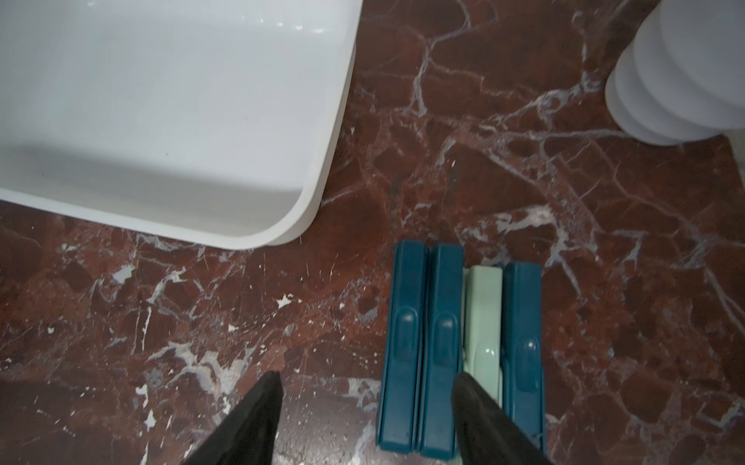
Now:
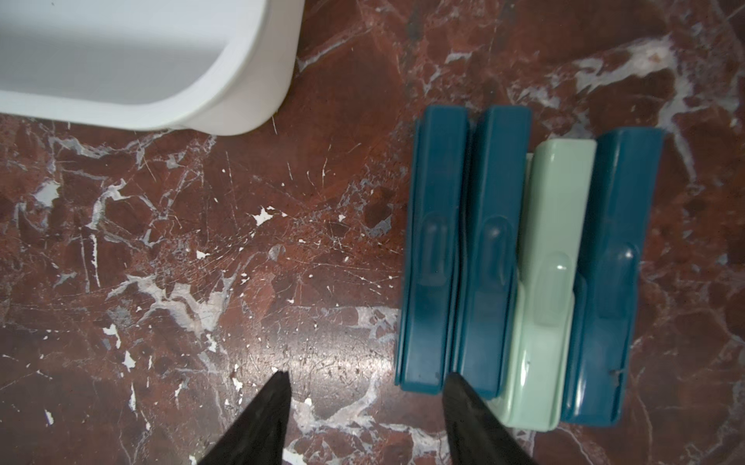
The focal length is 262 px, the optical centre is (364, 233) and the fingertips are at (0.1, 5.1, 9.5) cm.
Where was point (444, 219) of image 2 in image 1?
[412, 312]
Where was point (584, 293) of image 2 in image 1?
[507, 371]
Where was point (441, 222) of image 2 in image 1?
[409, 314]
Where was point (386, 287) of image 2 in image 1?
[372, 362]
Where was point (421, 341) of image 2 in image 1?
[396, 405]
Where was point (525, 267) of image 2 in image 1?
[468, 350]
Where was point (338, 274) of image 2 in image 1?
[336, 350]
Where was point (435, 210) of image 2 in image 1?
[406, 306]
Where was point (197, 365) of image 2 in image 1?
[209, 426]
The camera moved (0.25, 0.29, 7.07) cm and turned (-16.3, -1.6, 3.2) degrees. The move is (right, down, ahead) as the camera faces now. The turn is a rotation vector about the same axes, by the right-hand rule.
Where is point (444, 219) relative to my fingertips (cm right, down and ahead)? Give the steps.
Same point in image 1: (412, 312)
Lens distortion: small
Without the rotation = (412, 312) rotated by (16.3, 1.6, -3.2) degrees = (420, 233)
Parallax in x = 420 - 444 = -24 px
Pixels from centre = 420 - 364 = 56 px
Depth = (focal length * move right - pixels from centre * move ahead) / parallax = (262 * 0.25 - 56 * 7.07) / (-24) = (65.5 - 395.92) / (-24) = -330.42 / (-24) = 13.8 cm
Right of the camera = (x - centre x) * depth / focal length = (444 - 364) * 13.8 / 262 = 4.2 cm
Down from the camera = (y - centre y) * depth / focal length = (219 - 233) * 13.8 / 262 = -0.7 cm
From the fingertips = (right, down, depth) - fingertips = (4.2, -0.7, 13.8) - (0.1, 5.1, 9.5) = (4.1, -5.8, 4.3) cm
Between the fingers? no
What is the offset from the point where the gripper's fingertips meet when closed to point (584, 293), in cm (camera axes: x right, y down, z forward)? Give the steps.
Same point in image 1: (507, 371)
Lens distortion: small
Without the rotation = (507, 371) rotated by (16.3, 1.6, -3.2) degrees = (507, 280)
Parallax in x = 507 - 584 = -77 px
Pixels from centre = 507 - 364 = 143 px
Depth = (focal length * move right - pixels from centre * move ahead) / parallax = (262 * 0.25 - 143 * 7.07) / (-77) = (65.5 - 1011.01) / (-77) = -945.51 / (-77) = 12.3 cm
Right of the camera: about 10.4 cm
Down from the camera: about 2.6 cm
From the fingertips = (right, down, depth) - fingertips = (10.4, 2.6, 12.3) - (0.1, 5.1, 9.5) = (10.3, -2.5, 2.8) cm
Between the fingers? no
